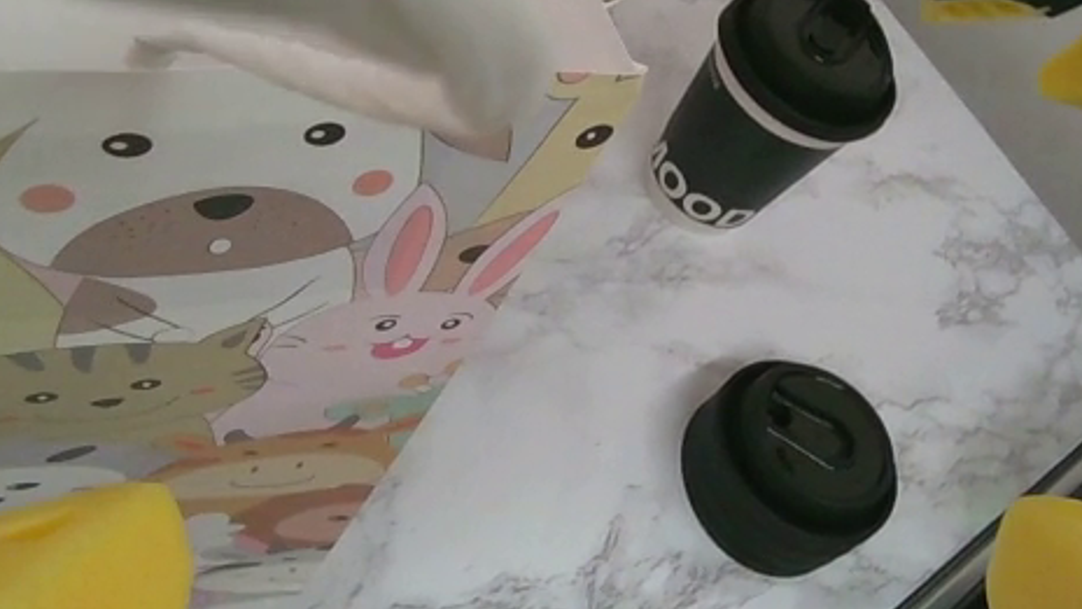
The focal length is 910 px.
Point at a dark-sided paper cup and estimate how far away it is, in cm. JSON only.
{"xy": [796, 82], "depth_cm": 39.8}
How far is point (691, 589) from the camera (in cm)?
38.1
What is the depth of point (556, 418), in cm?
39.6
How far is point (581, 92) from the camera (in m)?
0.114
